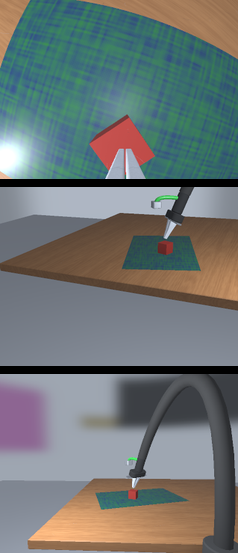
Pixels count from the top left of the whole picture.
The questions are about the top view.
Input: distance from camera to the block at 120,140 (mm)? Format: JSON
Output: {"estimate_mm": 126}
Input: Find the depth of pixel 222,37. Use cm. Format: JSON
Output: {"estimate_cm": 17.5}
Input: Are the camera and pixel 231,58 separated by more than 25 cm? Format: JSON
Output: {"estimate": false}
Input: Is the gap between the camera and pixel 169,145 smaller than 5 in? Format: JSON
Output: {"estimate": false}
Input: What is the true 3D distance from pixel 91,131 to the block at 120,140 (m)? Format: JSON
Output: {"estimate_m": 0.052}
